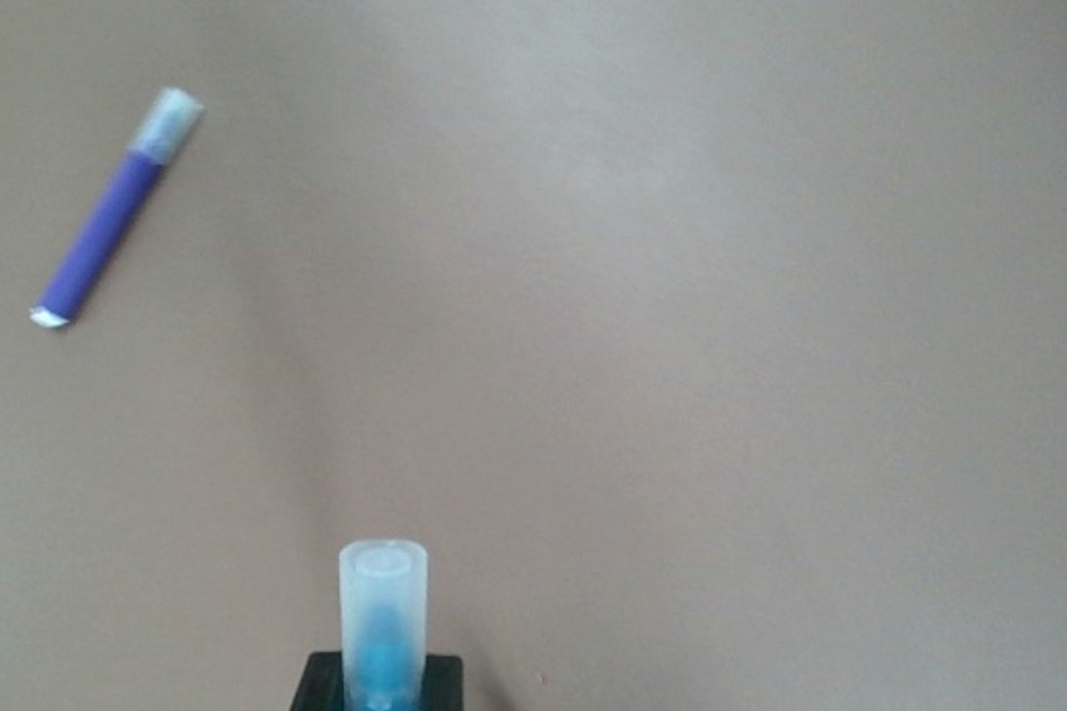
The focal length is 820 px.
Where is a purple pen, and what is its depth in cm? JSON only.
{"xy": [173, 112], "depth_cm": 39.4}
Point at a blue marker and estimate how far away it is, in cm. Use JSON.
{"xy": [384, 574], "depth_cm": 14.4}
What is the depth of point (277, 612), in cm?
38.4
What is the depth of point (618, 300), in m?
0.352
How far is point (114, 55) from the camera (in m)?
0.408
